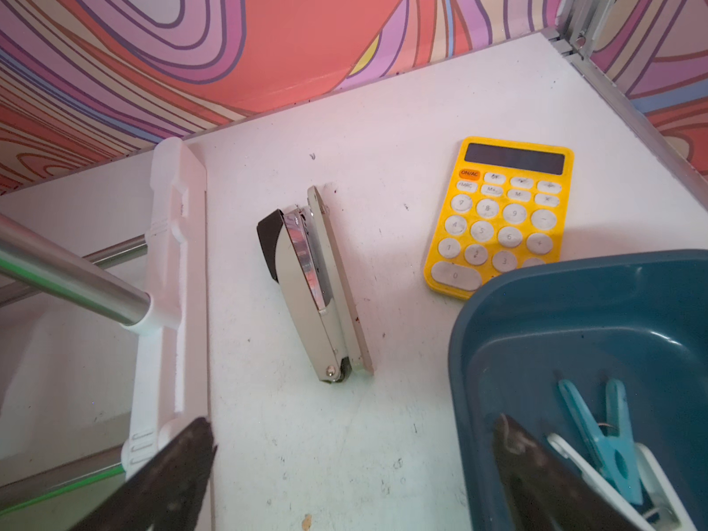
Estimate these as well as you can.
If the mint-green clothespin is the target, which direction of camera turn would worsen the aim, right or left?
Answer:
left
Making a two-panel strip of the stapler and the yellow calculator arranged as they are in the photo, which panel goes on the left, the yellow calculator or the stapler?
Answer:
the stapler
If the stapler tows the yellow calculator behind it, which way is the pair heading in the image, left or right?
Answer:
left
If a loop walks image rows from top to bottom, which of the mint-green clothespin or the stapler does it hit last?
Answer:
the mint-green clothespin
For a narrow frame that holds only half the photo, left or right, which half should go in so the mint-green clothespin is excluded?
Answer:
left
If you convert top-origin pixel y to y-up coordinates using y' = height - y, which has the larger y', the stapler or the mint-green clothespin?
Answer:
the stapler
